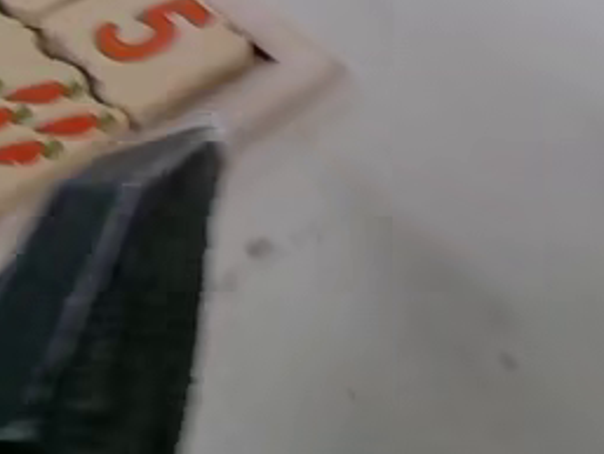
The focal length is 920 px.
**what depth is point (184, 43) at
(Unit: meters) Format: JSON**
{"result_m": 0.177}

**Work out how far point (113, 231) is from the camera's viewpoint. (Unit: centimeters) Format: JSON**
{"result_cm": 7.6}

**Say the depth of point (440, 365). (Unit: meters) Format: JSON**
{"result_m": 0.132}

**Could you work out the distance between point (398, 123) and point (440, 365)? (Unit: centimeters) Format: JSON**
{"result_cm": 4.9}

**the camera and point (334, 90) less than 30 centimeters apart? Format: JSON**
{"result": true}

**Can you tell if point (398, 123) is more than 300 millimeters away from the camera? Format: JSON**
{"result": false}

